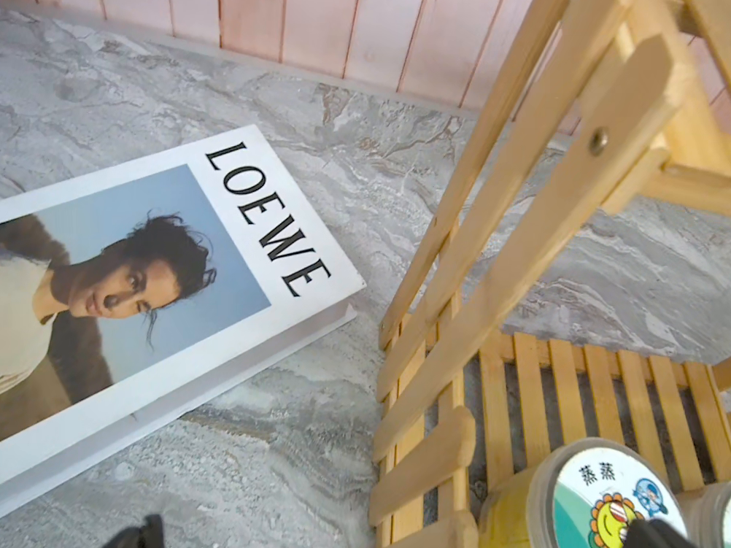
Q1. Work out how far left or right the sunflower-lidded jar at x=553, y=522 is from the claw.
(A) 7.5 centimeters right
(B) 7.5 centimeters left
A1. (A) 7.5 centimeters right

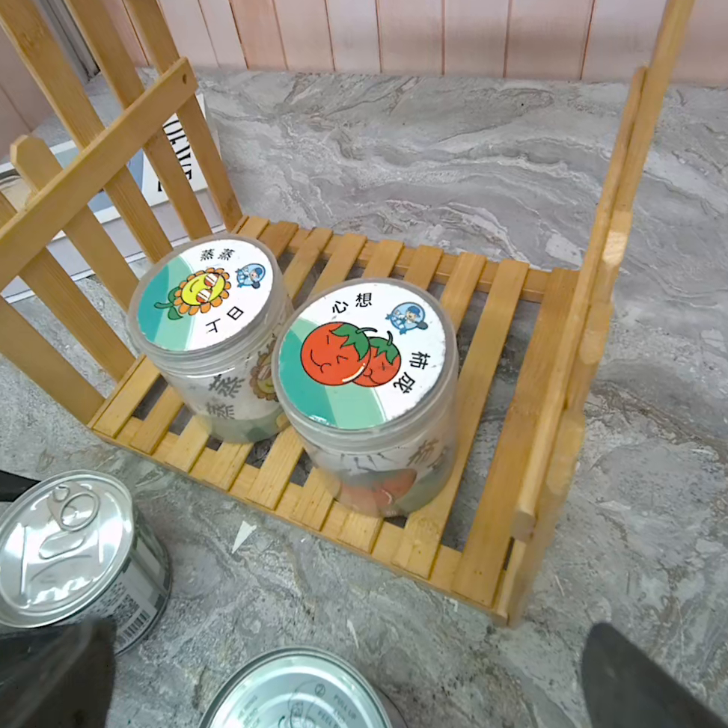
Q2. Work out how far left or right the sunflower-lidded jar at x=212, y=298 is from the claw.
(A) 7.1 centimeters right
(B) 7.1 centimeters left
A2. (B) 7.1 centimeters left

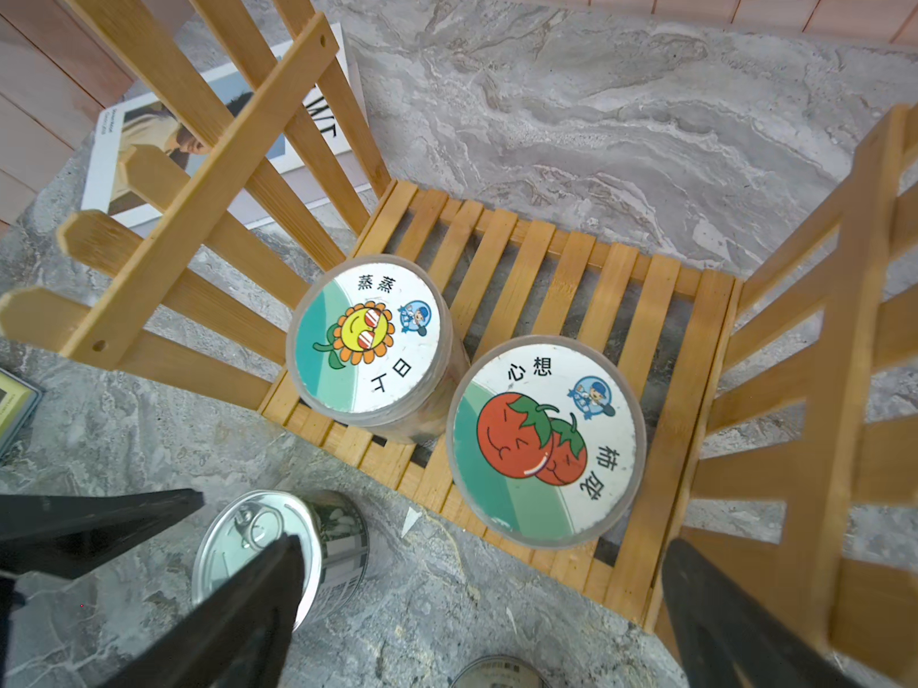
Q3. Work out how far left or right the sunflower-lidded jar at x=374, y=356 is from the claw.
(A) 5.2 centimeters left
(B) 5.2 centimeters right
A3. (A) 5.2 centimeters left

